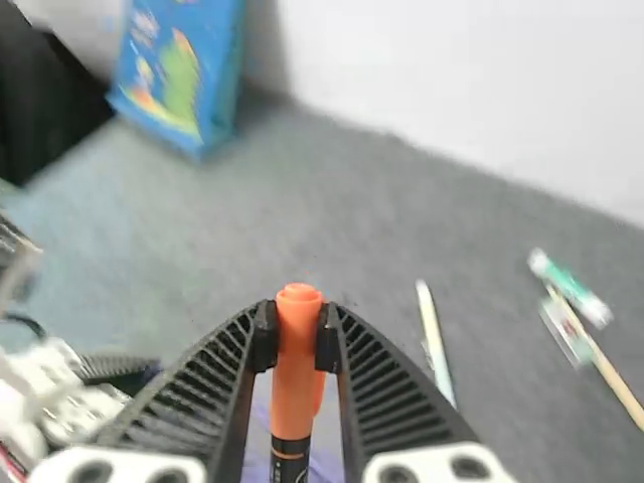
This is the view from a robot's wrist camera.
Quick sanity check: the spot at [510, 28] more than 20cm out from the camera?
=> yes
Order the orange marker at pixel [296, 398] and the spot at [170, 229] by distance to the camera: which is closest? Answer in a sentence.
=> Checking the orange marker at pixel [296, 398] against the spot at [170, 229], the one with less depth is the orange marker at pixel [296, 398].
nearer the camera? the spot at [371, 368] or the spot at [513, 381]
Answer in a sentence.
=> Looking at the spot at [371, 368] and the spot at [513, 381], the camera sits closer to the spot at [371, 368].
